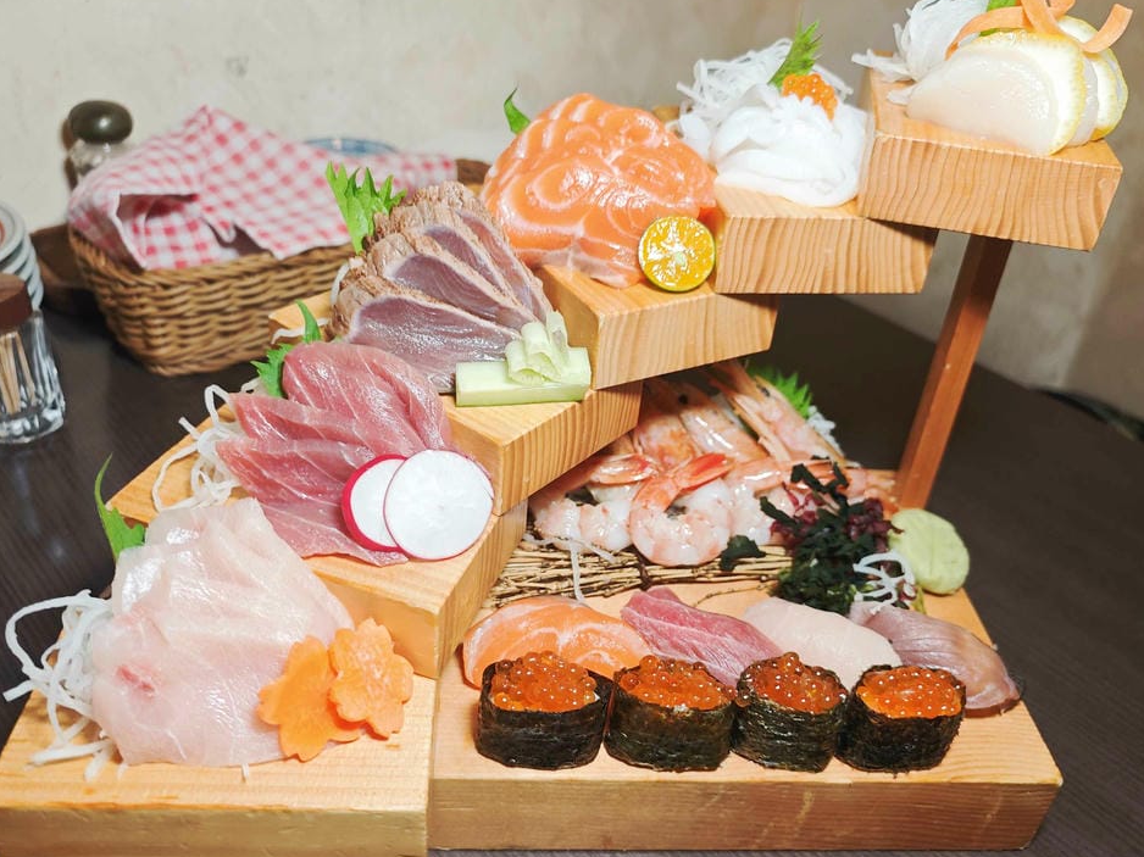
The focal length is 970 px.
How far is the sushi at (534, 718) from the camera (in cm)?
35.9
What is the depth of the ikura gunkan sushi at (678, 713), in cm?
36.3
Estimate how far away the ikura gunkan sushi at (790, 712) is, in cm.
36.7
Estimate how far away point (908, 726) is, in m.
0.36
